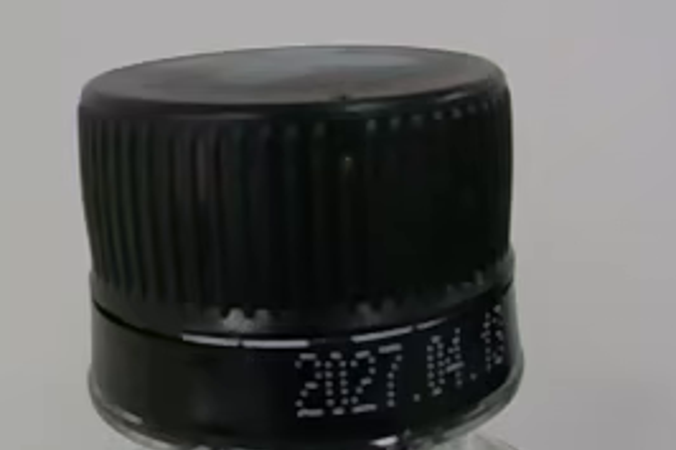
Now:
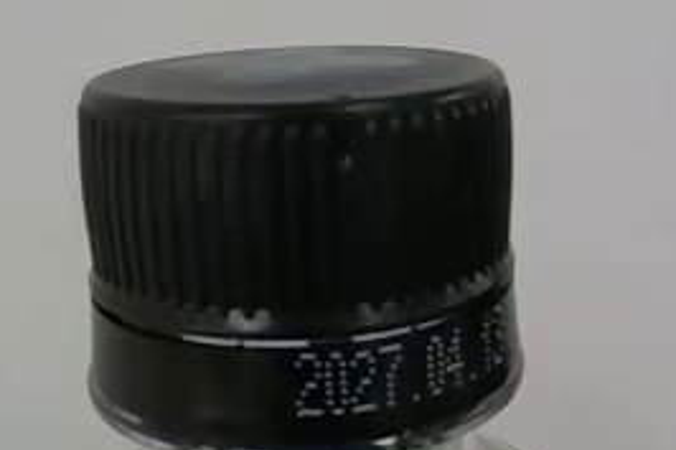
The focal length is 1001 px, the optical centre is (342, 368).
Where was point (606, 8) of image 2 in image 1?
[588, 15]
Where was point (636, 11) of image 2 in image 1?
[610, 15]
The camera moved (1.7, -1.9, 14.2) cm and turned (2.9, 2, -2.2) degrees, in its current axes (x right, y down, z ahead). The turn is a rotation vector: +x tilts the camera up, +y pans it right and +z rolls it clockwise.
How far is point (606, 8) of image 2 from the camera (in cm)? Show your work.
In image 1: (588, 15)
Lens distortion: small
Corrected for the turn = (588, 15) rotated by (-2.9, -2, 2.2) degrees = (560, 82)
Parallax in y = 82 - 8 = 74 px
Pixels from centre = 82 - 368 = -286 px
Depth = (focal length · move down - pixels from centre · move ahead) / parallax = (1001 · (-1.9) - (-286) · 14.2) / 74 = (-1901.9 - (-4061.2)) / 74 = 2159.3 / 74 = 29.2 cm
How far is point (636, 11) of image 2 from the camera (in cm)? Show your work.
In image 1: (610, 15)
Lens distortion: small
Corrected for the turn = (610, 15) rotated by (-2.9, -2, 2.2) degrees = (581, 83)
Parallax in y = 83 - 11 = 72 px
Pixels from centre = 83 - 368 = -285 px
Depth = (focal length · move down - pixels from centre · move ahead) / parallax = (1001 · (-1.9) - (-285) · 14.2) / 72 = (-1901.9 - (-4047)) / 72 = 2145.1 / 72 = 29.8 cm
